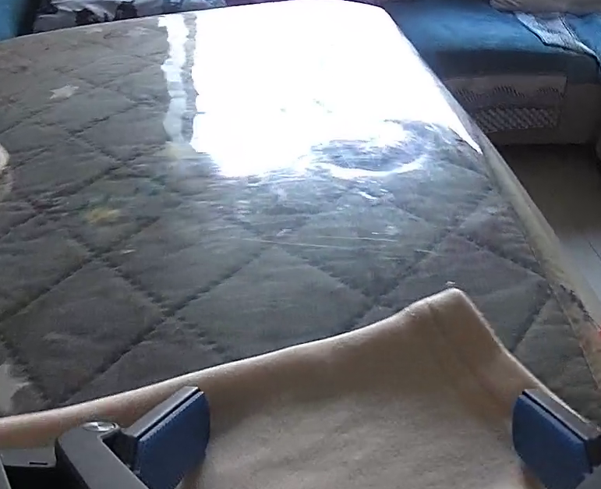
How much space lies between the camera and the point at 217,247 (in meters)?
0.23

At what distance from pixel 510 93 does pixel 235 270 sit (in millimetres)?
1412

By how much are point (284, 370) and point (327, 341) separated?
0.02 meters

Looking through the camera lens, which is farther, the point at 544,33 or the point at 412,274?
the point at 544,33

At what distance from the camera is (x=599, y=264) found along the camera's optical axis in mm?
1206

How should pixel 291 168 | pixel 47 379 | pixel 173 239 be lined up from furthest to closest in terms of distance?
pixel 291 168 → pixel 173 239 → pixel 47 379

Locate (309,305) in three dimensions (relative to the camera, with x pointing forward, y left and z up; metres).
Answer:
(0.207, -0.003, -0.022)

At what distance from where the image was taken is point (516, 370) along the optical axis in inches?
6.52

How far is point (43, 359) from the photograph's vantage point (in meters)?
0.19

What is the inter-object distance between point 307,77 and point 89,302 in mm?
226

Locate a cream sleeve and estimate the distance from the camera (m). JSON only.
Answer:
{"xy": [361, 388], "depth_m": 0.174}

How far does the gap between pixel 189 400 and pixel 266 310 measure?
0.07m

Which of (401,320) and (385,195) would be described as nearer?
(401,320)

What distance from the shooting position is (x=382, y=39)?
435 mm

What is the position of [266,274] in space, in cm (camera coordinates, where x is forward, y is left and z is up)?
(22.0, 1.3, -1.2)

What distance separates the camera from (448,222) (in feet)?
0.80

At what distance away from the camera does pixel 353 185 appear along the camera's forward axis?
0.27 m

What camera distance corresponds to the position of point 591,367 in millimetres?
177
